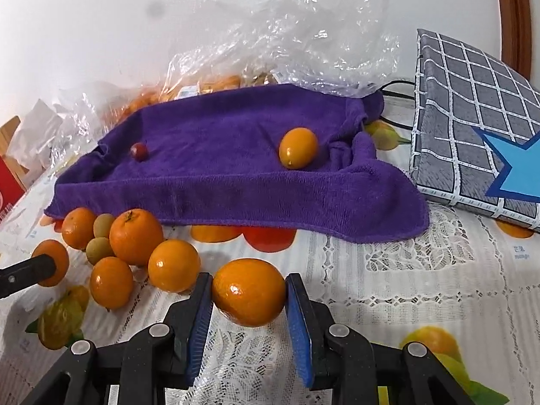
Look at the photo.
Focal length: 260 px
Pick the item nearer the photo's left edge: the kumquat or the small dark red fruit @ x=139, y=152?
the small dark red fruit
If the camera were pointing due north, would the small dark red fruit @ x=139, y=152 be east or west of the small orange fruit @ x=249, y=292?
west
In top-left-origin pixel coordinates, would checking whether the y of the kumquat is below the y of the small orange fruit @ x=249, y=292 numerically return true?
yes
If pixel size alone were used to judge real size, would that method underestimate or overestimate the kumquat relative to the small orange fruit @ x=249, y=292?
underestimate
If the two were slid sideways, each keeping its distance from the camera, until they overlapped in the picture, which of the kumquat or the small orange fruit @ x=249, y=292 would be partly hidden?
the kumquat
